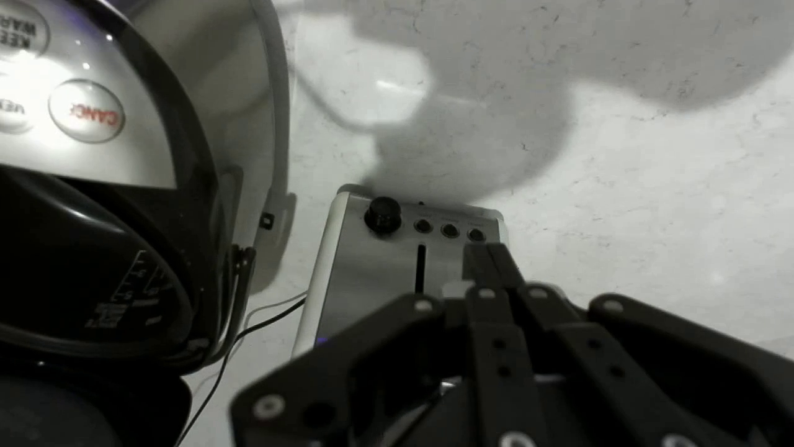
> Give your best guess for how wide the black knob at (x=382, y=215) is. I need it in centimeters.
2.9 centimeters
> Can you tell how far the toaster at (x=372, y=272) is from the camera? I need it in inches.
13.0 inches
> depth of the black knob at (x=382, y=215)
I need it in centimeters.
34.7 centimeters
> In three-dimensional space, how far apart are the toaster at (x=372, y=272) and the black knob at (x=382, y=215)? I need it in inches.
1.8 inches
